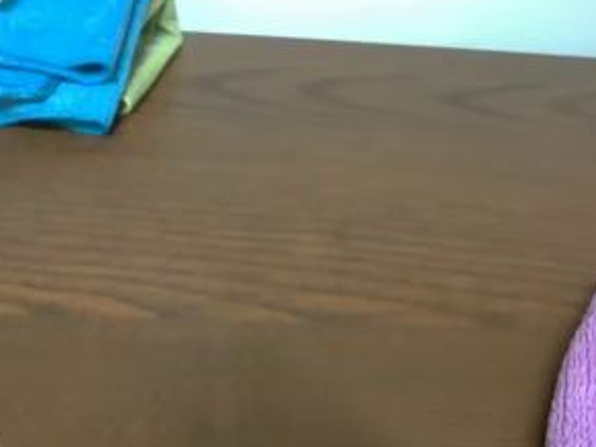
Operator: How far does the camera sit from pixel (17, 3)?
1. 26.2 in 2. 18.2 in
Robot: 2
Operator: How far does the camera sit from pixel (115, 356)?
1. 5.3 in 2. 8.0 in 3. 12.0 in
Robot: 3
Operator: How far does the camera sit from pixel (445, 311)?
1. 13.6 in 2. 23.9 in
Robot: 1
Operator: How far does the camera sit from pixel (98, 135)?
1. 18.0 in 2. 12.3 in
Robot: 1
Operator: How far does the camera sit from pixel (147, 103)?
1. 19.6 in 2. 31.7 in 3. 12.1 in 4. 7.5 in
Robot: 1
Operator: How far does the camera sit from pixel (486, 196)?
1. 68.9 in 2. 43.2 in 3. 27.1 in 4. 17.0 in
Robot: 4
